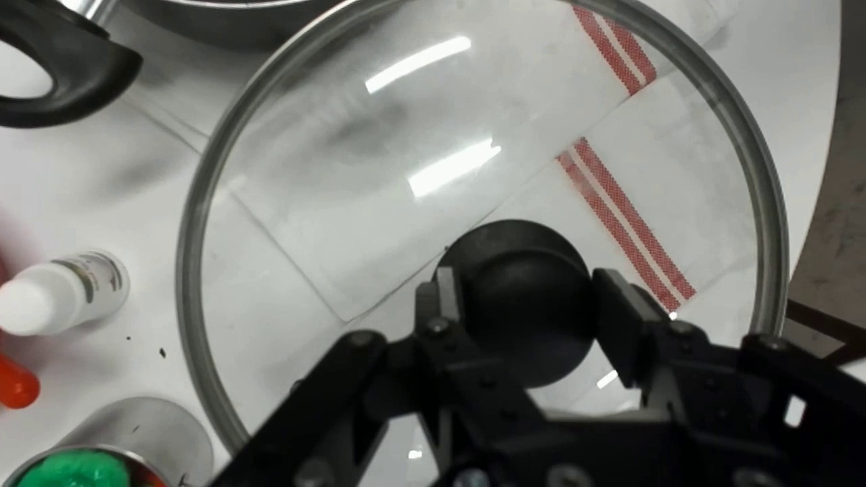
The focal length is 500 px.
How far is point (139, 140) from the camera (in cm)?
30.8
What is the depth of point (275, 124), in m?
0.32
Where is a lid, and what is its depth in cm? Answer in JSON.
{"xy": [440, 117], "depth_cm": 32.7}
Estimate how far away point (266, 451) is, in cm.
8.5
